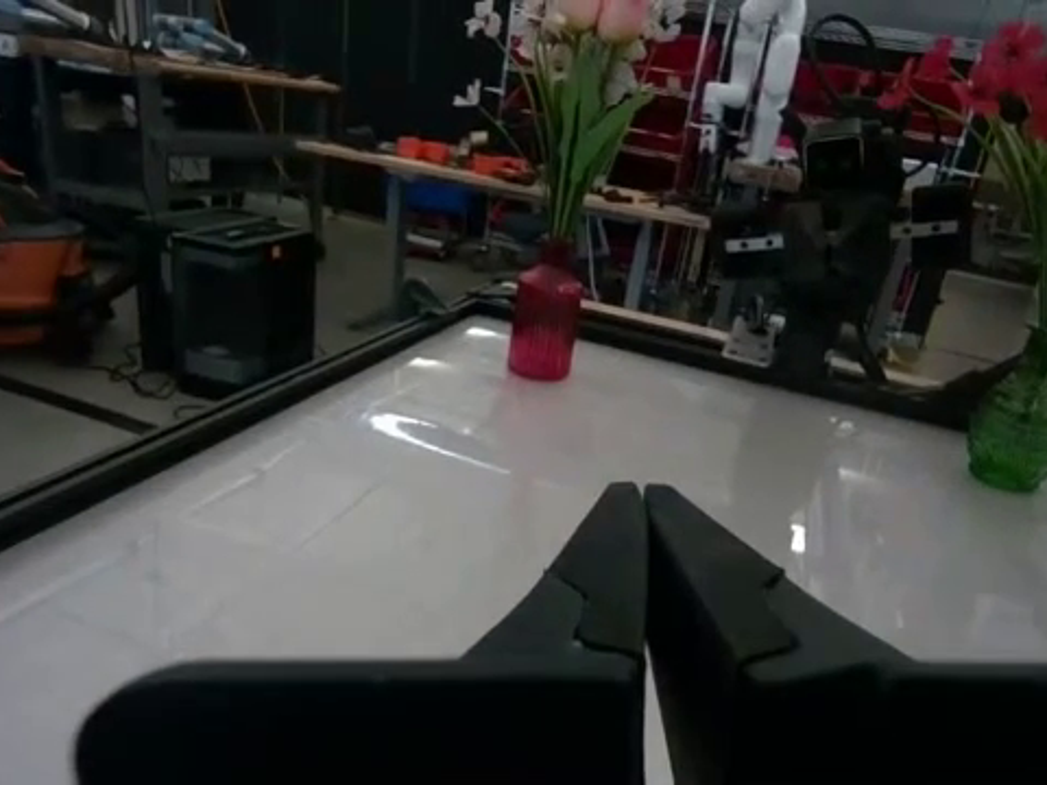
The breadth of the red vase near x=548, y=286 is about 5.9 centimeters.
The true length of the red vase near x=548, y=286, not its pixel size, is 12.5 centimeters.
